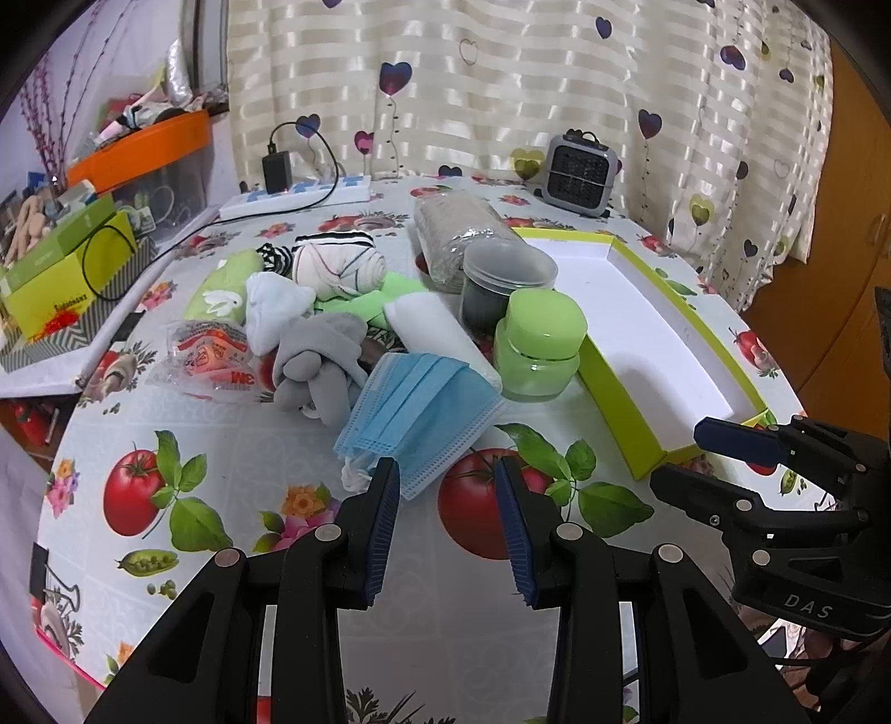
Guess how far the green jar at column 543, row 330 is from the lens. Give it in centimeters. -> It's roughly 18.5 cm from the lens.
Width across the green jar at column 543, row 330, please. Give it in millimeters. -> Just about 54 mm.
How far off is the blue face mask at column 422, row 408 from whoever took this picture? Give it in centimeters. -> Depth: 16.7 cm.
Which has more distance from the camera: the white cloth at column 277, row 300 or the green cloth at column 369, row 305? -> The green cloth is further.
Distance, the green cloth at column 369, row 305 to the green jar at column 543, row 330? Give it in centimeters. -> They're about 13.8 cm apart.
